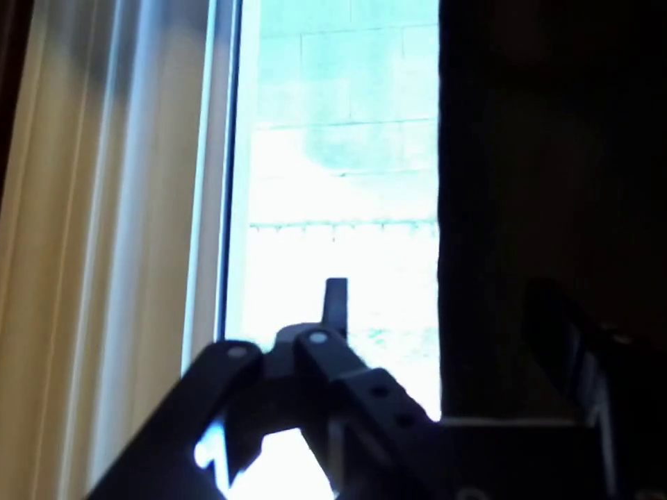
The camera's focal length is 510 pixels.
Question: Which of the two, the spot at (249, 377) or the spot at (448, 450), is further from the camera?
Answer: the spot at (249, 377)

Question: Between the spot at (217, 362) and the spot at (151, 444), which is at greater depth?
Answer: the spot at (217, 362)

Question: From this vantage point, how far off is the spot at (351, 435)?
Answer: 99 mm

